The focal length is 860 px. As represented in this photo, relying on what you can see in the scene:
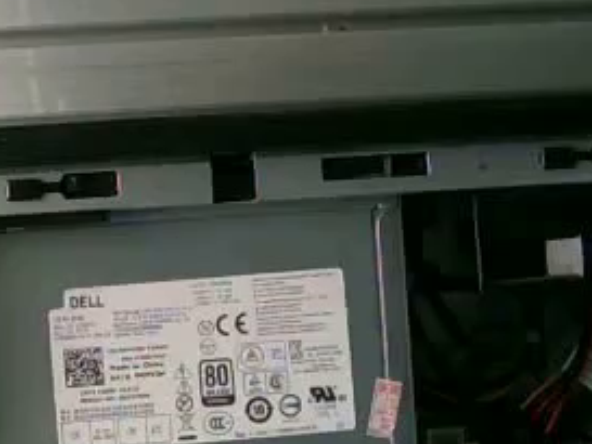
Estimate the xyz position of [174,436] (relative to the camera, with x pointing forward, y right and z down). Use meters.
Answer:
(0.219, -0.032, 0.056)

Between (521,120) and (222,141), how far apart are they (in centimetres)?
7.7

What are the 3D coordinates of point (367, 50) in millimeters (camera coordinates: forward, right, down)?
(398, 31, -77)

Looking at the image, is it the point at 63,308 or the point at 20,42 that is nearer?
the point at 63,308

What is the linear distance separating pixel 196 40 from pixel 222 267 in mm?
190

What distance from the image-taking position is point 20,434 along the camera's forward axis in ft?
0.698

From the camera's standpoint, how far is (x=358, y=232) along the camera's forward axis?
23.0cm

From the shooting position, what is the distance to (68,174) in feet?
0.687

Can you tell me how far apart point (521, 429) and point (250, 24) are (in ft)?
0.684

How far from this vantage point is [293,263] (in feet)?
0.745

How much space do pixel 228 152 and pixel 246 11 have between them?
0.192 m

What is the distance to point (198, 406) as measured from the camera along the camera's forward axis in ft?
0.725

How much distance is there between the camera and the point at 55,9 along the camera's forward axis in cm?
37.8

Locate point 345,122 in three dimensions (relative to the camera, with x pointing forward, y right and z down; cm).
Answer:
(22.1, 1.2, -2.5)

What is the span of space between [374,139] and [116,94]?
190 mm

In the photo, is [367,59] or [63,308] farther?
[367,59]

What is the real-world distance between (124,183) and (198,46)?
188mm

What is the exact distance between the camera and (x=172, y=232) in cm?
22.2

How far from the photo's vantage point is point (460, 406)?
0.371 meters

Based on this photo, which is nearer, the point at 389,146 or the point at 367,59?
the point at 389,146

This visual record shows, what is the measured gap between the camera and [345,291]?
0.229m
